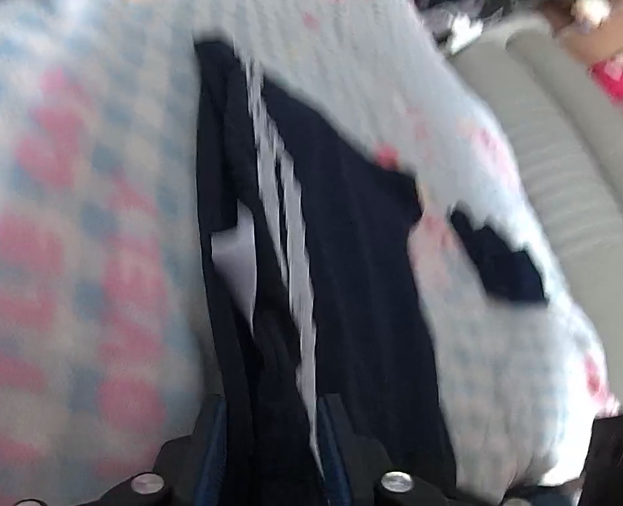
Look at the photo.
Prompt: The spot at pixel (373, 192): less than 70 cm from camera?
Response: yes

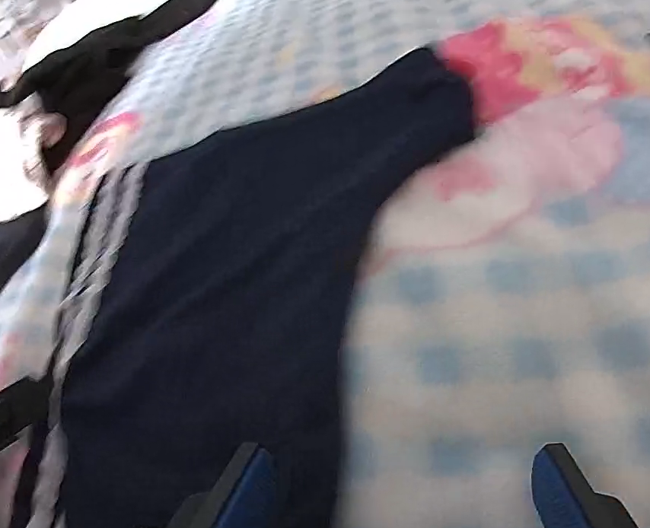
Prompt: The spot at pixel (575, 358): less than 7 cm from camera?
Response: no

